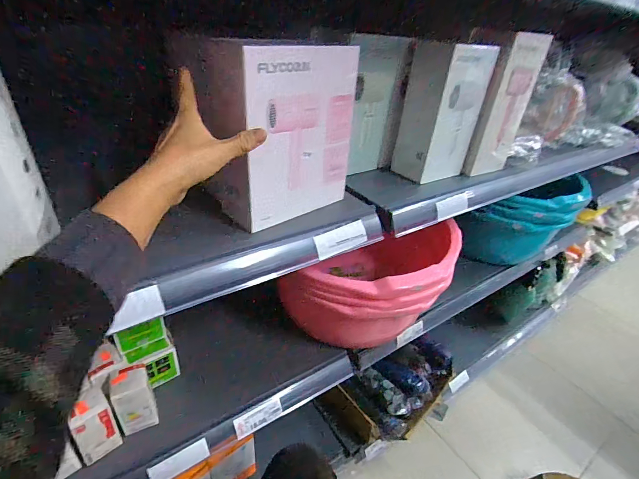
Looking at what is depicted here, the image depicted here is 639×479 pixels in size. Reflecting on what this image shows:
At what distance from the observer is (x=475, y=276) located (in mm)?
1107

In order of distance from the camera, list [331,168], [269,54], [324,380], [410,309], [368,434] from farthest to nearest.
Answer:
1. [368,434]
2. [324,380]
3. [410,309]
4. [331,168]
5. [269,54]

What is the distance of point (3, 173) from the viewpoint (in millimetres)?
297

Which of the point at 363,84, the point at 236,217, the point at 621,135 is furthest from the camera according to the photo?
the point at 621,135

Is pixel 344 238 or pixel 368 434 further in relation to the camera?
pixel 368 434

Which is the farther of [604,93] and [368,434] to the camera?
[604,93]

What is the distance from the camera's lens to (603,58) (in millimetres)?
1017

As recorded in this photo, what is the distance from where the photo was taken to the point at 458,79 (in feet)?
1.900

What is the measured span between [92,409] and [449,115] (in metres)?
0.730

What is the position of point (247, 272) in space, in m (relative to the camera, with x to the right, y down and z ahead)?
(-0.096, 0.044, 0.468)

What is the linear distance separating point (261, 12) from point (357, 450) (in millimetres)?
981

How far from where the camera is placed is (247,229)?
0.475 metres

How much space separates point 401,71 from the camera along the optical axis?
62.7 cm

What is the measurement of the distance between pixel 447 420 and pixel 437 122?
2.949 ft

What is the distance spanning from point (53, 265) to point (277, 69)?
0.960ft

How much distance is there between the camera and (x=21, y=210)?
1.048 ft

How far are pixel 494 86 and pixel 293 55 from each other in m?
0.429

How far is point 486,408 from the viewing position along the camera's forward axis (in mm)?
1116

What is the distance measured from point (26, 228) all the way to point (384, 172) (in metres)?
0.572

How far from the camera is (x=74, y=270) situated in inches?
9.97

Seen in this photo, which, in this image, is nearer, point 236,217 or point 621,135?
point 236,217

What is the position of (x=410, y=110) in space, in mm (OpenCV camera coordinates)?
(165, -235, 639)

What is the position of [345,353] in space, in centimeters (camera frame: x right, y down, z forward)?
(5.7, 24.7, 76.6)
